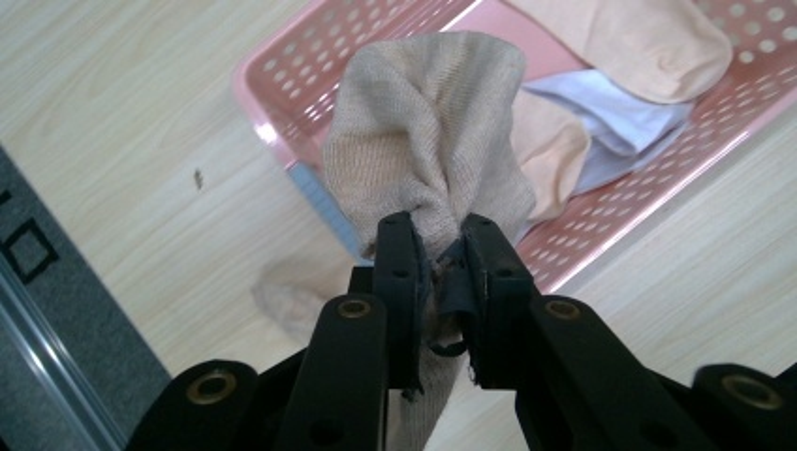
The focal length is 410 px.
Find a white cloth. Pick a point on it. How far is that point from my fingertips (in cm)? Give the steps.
Where the fingertips would meet: pixel (433, 252), depth ≈ 11.4 cm
White cloth: pixel (634, 126), depth ≈ 26.1 cm
Ahead = object depth - fingertip depth = 26.1 - 11.4 = 14.7 cm
Right of the fingertips ≈ 14.2 cm
Down from the fingertips ≈ -7.1 cm
Distance = sqrt(ahead^2 + right^2 + down^2) = sqrt(14.7^2 + 14.2^2 + (-7.1)^2) = 21.6 cm
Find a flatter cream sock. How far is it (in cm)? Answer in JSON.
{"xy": [420, 158], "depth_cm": 10.8}
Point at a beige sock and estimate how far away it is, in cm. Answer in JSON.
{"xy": [651, 42], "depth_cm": 29.4}
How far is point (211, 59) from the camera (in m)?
0.314
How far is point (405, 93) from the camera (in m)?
0.111
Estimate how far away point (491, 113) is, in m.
0.101
